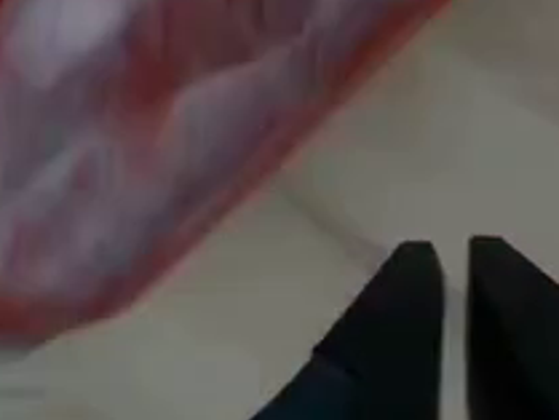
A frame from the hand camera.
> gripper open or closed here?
It's nearly closed, with just a narrow gap between the fingers.
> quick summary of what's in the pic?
A blurry red and greyish-purple object sits at the upper left on a pale beige surface, with two black gripper fingers at the lower right.
> If you measured straight from the spot near (169, 36) to point (464, 76) with a ruler, what would you get (centimeters)?
8.7
> Based on this photo, what's the distance between point (528, 177) and point (242, 127) (centimeters)?
9.0
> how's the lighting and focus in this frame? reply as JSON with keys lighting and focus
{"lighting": "dim", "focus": "blurry"}
> What's the distance to the spot near (169, 36) from the camera position (centimeters)?
12.3
